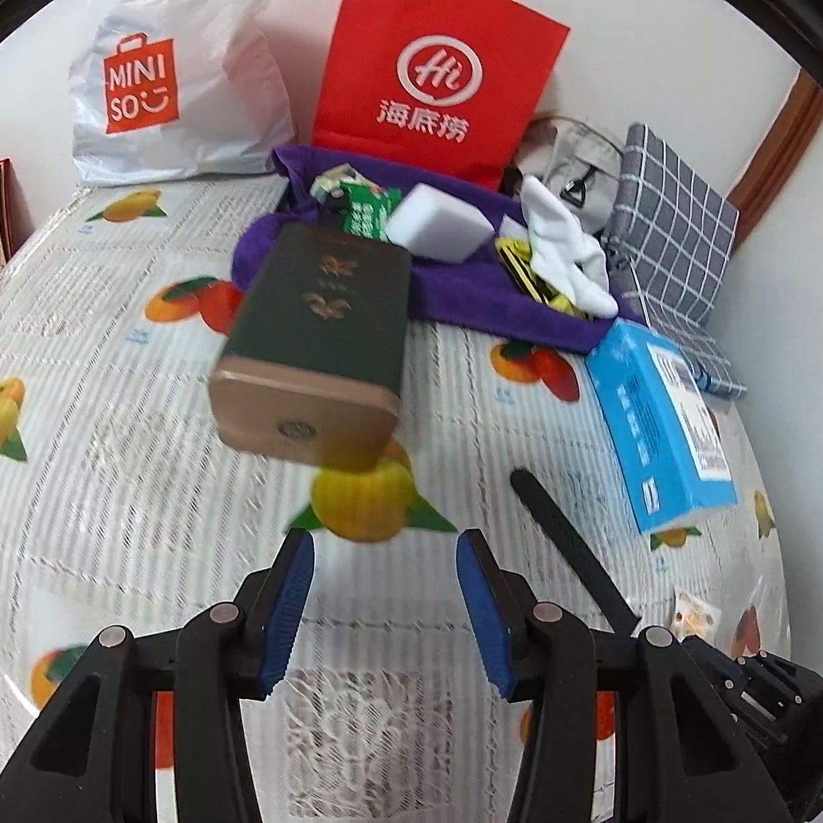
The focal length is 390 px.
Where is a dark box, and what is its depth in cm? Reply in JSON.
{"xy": [316, 335], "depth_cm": 15.7}
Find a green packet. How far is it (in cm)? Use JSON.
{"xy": [370, 212], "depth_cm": 28.3}
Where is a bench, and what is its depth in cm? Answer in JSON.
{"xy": [75, 443], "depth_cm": 16.4}
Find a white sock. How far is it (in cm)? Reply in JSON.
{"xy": [566, 253], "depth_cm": 27.1}
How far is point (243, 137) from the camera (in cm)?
27.7
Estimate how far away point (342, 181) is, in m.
0.294
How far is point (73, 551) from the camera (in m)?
0.139
